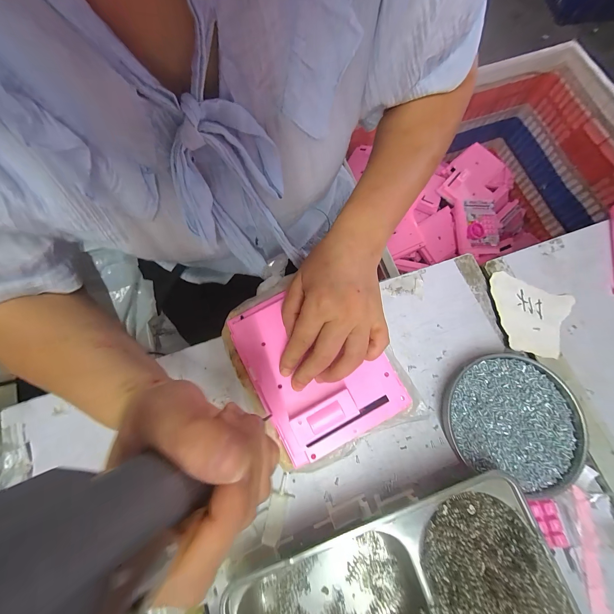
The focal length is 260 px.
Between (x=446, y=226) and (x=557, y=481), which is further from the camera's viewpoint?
(x=446, y=226)

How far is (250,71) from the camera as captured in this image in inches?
6.55

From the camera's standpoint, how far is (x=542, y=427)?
0.28m

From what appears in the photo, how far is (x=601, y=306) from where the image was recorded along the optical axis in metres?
0.32

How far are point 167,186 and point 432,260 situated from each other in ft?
2.48

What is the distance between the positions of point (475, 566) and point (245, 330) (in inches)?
11.33

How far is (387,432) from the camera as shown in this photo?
0.29 metres

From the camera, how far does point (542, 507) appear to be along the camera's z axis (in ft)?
0.87

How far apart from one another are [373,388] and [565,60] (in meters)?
1.20

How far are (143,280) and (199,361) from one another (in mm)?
634

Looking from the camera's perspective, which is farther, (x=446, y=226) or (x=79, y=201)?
(x=446, y=226)

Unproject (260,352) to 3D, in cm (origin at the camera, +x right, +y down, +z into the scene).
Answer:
(-4.6, 4.6, 26.1)

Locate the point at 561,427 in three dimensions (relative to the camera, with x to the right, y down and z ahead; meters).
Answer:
(0.269, 0.127, 0.277)

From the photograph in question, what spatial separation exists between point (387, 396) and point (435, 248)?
2.220ft

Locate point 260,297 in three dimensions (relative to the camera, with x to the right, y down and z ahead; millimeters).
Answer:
(-53, -11, 298)

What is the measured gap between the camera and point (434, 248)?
79.2cm

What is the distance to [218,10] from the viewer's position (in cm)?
14.1

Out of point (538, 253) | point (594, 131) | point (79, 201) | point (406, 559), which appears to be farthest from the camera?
point (594, 131)

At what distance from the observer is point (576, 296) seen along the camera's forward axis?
1.066 feet

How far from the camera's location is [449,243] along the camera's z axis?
78.3cm

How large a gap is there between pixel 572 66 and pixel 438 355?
1086mm

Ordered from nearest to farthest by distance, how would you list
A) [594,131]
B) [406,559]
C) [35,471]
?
[406,559]
[35,471]
[594,131]
